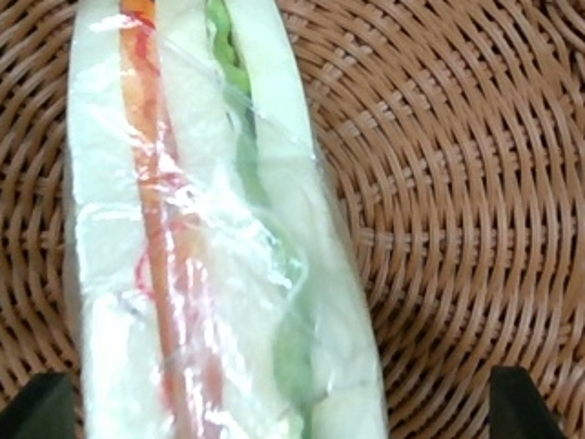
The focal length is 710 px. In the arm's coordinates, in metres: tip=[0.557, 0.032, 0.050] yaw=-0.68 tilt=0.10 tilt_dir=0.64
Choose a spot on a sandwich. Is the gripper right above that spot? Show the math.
Sandwich: at (215, 277)
Going straight down, the gripper lands at: (277, 347)
Offset right in the picture ≈ -0.008 m
Offset up in the picture ≈ 0.028 m
Picture right, in the arm's axes = (cos(yaw), sin(yaw)) = (cos(-0.68), sin(-0.68)) = (0.778, -0.629)
Picture up, in the arm's axes = (-sin(yaw), cos(yaw)) = (0.629, 0.778)
Move = offset right * picture right + offset up * picture up = -0.008 * (0.778, -0.629) + 0.028 * (0.629, 0.778) = (0.011, 0.027) m
New position = tip + move = (0.557, 0.032) + (0.011, 0.027) = (0.568, 0.059) m
Length of the move = sqrt(0.011^2 + 0.027^2) = 0.029 m
Lined up (within 0.02 m)? 0.029 >= 0.02, so no
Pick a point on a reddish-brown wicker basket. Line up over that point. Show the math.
Reddish-brown wicker basket: at (562, 37)
Going straight down, the gripper lands at: (277, 347)
Offset right in the picture ≈ 0.080 m
Offset up in the picture ≈ 0.073 m
Picture right, in the arm's axes = (cos(yaw), sin(yaw)) = (cos(-0.68), sin(-0.68)) = (0.778, -0.629)
Picture up, in the arm's axes = (-sin(yaw), cos(yaw)) = (0.629, 0.778)
Move = offset right * picture right + offset up * picture up = 0.080 * (0.778, -0.629) + 0.073 * (0.629, 0.778) = (0.108, 0.006) m
New position = tip + move = (0.557, 0.032) + (0.108, 0.006) = (0.665, 0.038) m
Length of the move = sqrt(0.108^2 + 0.006^2) = 0.108 m
Lined up to begin with (within 0.02 m)? 0.108 >= 0.02, so no
